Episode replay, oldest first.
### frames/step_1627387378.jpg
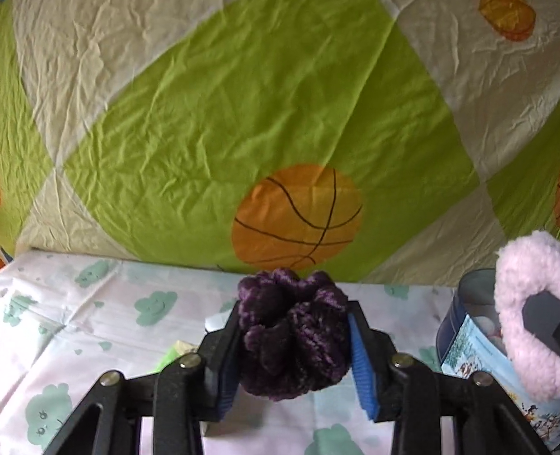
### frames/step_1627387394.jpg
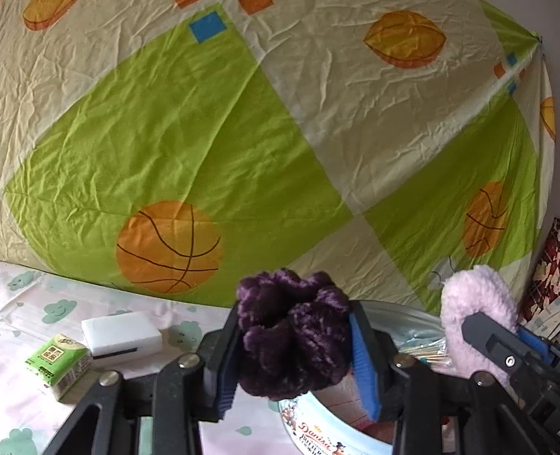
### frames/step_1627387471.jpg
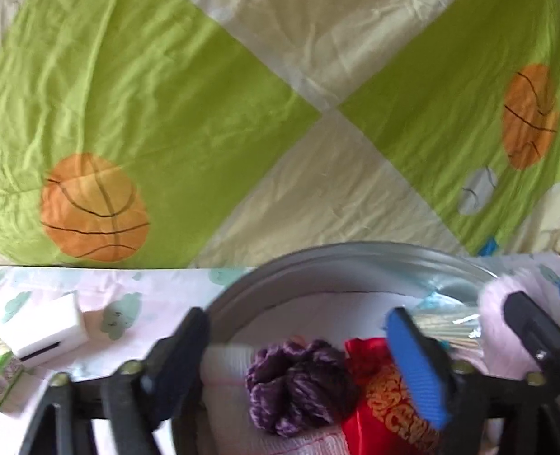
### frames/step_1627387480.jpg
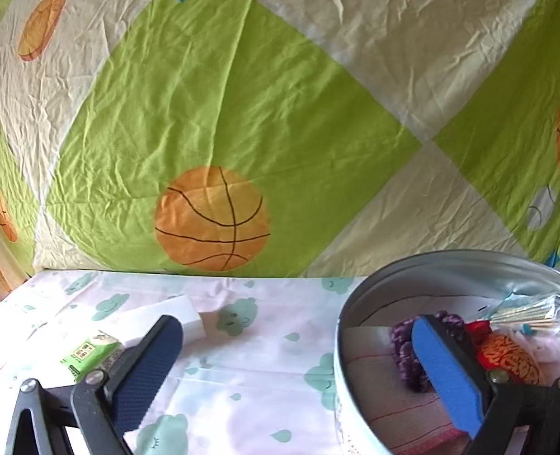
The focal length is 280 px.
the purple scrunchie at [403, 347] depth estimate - 14.5 cm
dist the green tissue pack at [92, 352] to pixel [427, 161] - 40.4 cm
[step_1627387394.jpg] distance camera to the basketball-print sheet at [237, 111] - 30.9 cm
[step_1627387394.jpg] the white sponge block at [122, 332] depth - 25.1 cm
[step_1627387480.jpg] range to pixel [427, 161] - 27.7 cm
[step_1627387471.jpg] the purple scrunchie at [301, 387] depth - 11.4 cm
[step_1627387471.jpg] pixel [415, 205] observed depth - 30.2 cm
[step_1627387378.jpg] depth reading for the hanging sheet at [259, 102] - 25.6 cm
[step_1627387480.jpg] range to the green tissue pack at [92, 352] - 19.7 cm
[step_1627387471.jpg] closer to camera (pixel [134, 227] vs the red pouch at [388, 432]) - the red pouch at [388, 432]
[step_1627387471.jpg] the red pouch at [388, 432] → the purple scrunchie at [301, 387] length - 4.7 cm
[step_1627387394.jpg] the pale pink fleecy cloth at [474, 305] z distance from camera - 11.9 cm
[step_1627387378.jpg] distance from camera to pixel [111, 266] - 33.2 cm
